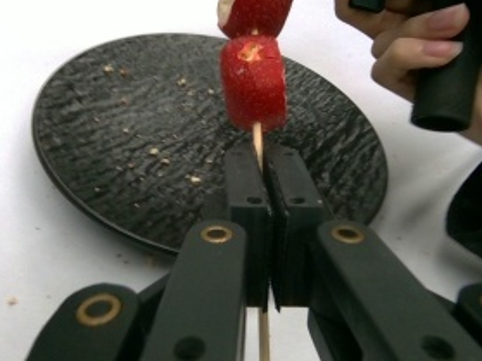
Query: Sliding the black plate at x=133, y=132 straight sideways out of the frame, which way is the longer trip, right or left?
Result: right
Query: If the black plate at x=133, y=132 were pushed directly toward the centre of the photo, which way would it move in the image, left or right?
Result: right
